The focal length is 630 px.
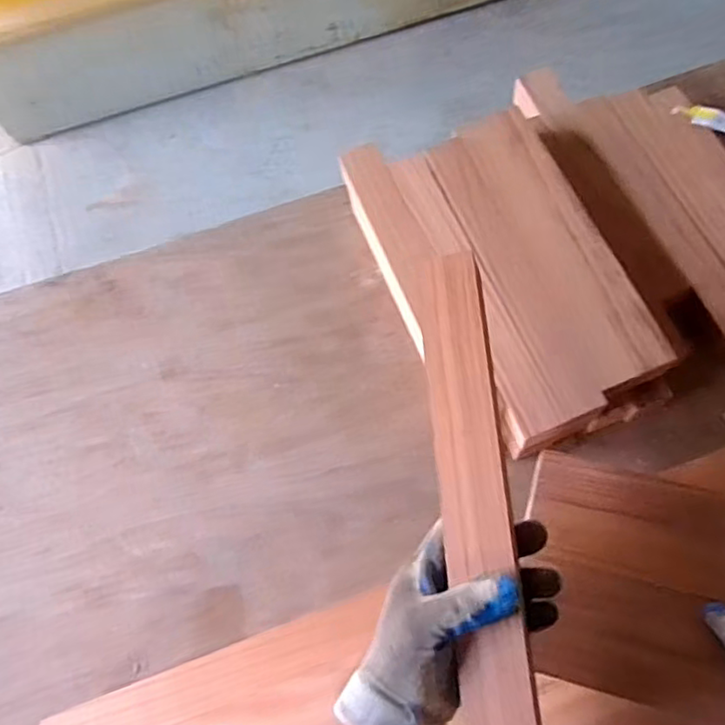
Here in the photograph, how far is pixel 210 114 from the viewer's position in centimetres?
191.5

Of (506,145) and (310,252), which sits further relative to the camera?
(310,252)

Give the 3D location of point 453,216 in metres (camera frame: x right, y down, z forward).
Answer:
(0.110, -0.170, 0.726)

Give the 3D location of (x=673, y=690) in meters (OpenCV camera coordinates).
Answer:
(0.253, 0.265, 0.478)

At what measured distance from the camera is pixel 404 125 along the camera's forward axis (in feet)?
6.005

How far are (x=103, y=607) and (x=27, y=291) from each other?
41.9 cm

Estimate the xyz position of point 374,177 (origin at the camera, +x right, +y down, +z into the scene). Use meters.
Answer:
(0.018, -0.220, 0.755)

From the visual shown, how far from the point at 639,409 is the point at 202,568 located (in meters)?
0.512

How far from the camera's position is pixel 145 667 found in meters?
0.659

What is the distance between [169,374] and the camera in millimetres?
782

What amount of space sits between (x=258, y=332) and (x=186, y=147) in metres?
1.292

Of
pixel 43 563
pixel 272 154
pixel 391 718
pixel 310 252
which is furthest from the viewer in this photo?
pixel 272 154

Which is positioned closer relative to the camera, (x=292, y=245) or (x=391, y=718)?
(x=391, y=718)

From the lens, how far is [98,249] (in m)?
1.774

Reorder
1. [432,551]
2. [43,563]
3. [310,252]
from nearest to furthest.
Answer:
[432,551]
[43,563]
[310,252]

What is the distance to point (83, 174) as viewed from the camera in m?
1.902

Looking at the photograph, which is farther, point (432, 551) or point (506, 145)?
point (506, 145)

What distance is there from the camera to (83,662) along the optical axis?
26.27 inches

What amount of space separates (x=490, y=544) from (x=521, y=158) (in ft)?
1.638

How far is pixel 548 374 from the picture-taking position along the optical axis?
0.643 meters

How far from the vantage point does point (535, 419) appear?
0.628 meters

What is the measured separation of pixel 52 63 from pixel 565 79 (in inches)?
57.15

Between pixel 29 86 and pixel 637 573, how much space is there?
1989 millimetres
